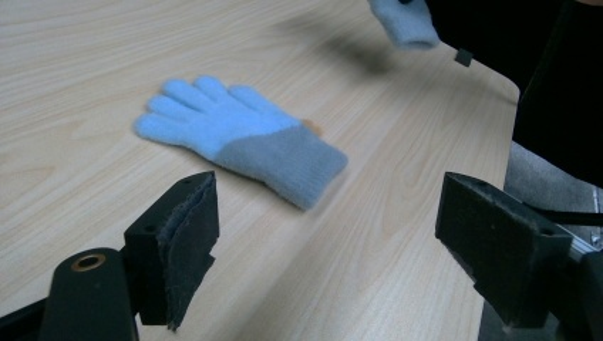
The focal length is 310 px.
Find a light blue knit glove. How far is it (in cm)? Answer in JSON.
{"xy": [221, 121], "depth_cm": 20.4}
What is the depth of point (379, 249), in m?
0.19
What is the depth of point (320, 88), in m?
0.28
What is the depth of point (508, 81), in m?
0.41
